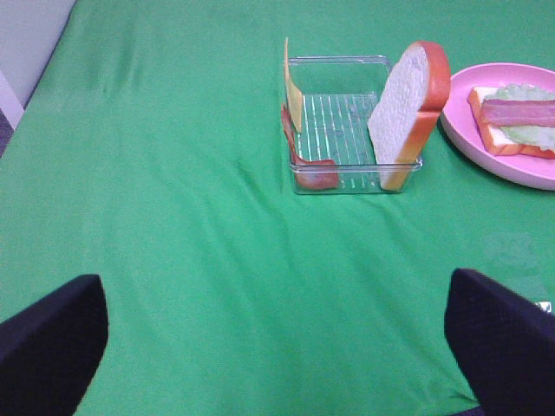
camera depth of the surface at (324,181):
44.5 cm
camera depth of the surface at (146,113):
53.7 cm
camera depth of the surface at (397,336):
36.1 cm
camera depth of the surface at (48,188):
45.7 cm
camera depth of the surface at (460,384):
33.8 cm
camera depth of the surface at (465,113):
53.7 cm
